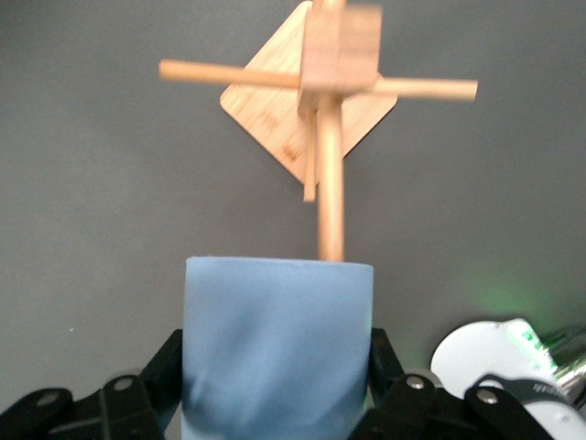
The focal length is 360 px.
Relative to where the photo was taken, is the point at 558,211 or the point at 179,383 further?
the point at 558,211

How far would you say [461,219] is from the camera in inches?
19.33

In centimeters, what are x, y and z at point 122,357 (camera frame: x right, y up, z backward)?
(-26.4, -20.8, -53.7)

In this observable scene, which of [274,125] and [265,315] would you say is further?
[274,125]

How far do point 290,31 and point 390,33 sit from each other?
122 mm

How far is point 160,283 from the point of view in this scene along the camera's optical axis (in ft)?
1.66

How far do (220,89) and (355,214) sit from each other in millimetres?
239

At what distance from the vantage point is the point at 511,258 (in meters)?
0.51

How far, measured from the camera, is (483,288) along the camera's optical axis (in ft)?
1.70

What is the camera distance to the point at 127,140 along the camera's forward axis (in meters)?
0.45

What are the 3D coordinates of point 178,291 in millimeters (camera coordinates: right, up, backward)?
(-169, -100, -510)

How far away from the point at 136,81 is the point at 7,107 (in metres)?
0.17

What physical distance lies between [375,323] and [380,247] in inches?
4.73

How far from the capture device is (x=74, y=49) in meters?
0.42

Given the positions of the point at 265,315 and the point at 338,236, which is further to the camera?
the point at 338,236

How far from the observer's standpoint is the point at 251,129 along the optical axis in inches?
17.61

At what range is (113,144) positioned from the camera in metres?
0.46

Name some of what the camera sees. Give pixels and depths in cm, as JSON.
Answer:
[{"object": "cup", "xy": [276, 344], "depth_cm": 10.3}]
